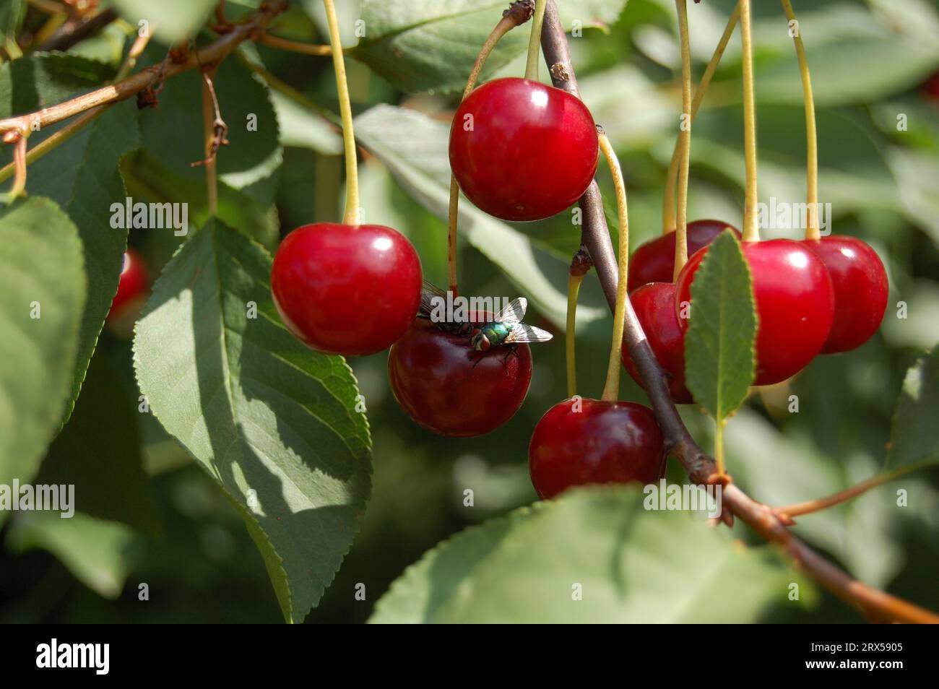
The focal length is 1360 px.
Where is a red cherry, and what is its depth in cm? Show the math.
Pixel: (779, 305)
Edges: (741, 245), (814, 356)
Span in pixels = sqrt((814 - 741)^2 + (356 - 245)^2) = 133 px
Actual span ≈ 1.8 cm
Distance = focal length * actual span / span in pixels = 1360 * 1.8 / 133 = 18.4 cm
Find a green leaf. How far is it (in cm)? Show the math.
Pixel: (595, 561)
Edges: (393, 584), (794, 573)
Span in pixels = sqrt((794 - 393)^2 + (584 - 573)^2) = 401 px
Actual span ≈ 4.5 cm
Distance = focal length * actual span / span in pixels = 1360 * 4.5 / 401 = 15.3 cm
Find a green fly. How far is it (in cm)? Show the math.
Pixel: (487, 331)
Edges: (420, 307), (550, 339)
Span in pixels = sqrt((550 - 420)^2 + (339 - 307)^2) = 134 px
Actual span ≈ 2.0 cm
Distance = focal length * actual span / span in pixels = 1360 * 2.0 / 134 = 20.3 cm
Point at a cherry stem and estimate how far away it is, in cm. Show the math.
Pixel: (475, 72)
Edges: (450, 289), (515, 5)
Span in pixels = sqrt((515 - 450)^2 + (289 - 5)^2) = 291 px
Actual span ≈ 4.1 cm
Distance = focal length * actual span / span in pixels = 1360 * 4.1 / 291 = 19.2 cm
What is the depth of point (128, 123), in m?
0.215
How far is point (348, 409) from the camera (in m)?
0.207
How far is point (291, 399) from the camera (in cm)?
20.6
